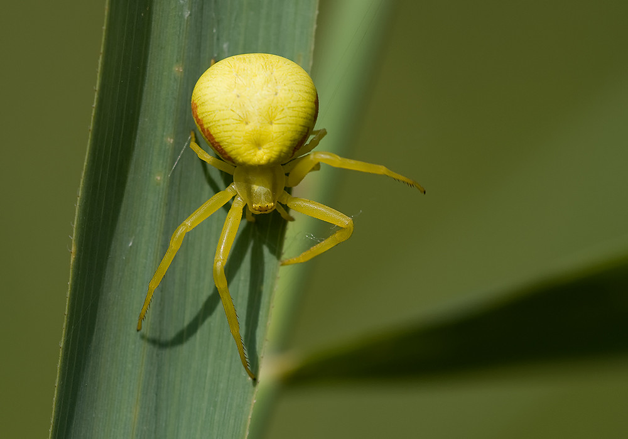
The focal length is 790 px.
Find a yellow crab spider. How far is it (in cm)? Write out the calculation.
Position in the image: (258, 159)
Opposite edges: (245, 370), (276, 56)
Apparent span = √((276 - 245)² + (370 - 56)²) = 316 px
Physical span ≈ 1.8 cm
Depth = focal length × physical span / apparent span = 790 × 1.8 / 316 = 4.5 cm
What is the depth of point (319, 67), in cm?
4.7
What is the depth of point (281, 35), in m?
0.045
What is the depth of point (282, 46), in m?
0.045
